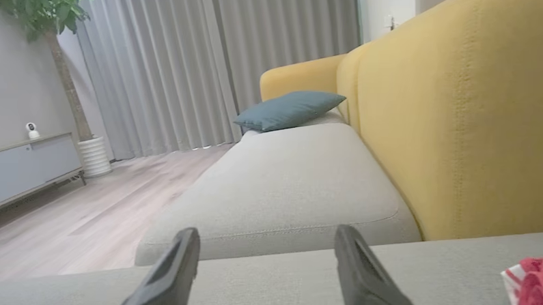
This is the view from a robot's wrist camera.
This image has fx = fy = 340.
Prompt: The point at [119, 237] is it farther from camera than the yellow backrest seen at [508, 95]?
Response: Yes.

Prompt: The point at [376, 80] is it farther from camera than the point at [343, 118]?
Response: No.

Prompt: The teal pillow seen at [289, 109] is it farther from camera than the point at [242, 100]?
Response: No.

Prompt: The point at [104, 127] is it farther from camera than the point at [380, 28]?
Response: Yes.

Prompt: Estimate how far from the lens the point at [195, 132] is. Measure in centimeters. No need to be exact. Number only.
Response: 398

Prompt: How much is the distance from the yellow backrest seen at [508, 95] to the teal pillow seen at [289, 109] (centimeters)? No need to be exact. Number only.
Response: 130

